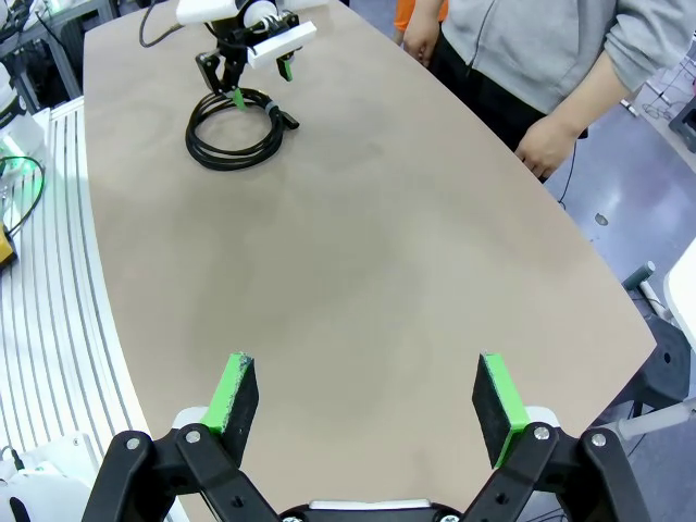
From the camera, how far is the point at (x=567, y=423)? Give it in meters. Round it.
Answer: The depth is 0.37 metres.
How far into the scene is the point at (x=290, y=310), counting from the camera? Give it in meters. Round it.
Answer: That's 0.41 metres.
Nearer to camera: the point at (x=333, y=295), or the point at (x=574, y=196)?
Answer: That would be the point at (x=333, y=295).
